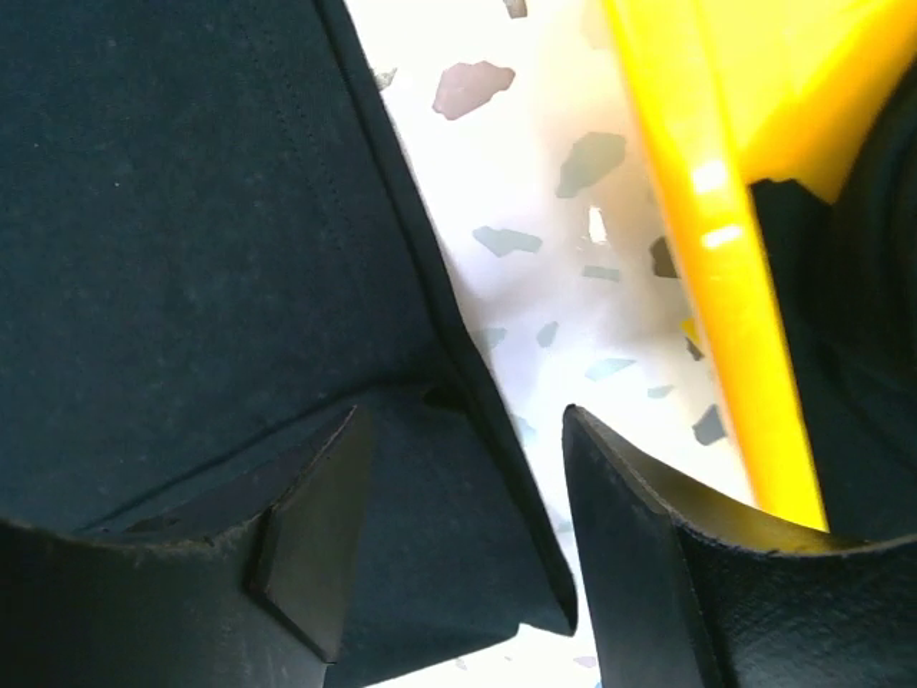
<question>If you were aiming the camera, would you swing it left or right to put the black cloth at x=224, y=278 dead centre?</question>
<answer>left</answer>
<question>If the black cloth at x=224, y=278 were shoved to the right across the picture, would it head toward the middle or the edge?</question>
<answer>the middle</answer>
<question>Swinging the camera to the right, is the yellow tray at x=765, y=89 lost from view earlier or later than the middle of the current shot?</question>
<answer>later</answer>
